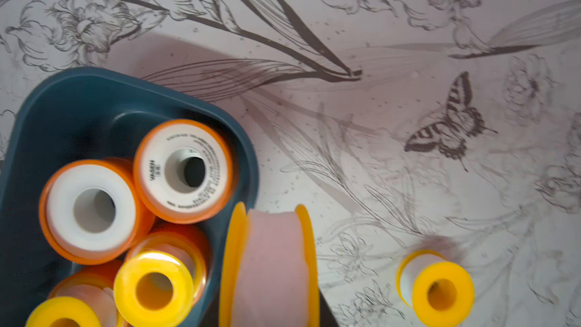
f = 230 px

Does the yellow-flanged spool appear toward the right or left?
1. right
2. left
1
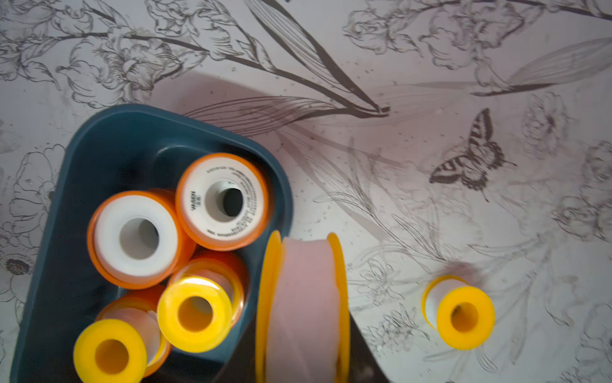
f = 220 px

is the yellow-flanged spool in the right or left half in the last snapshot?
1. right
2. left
1
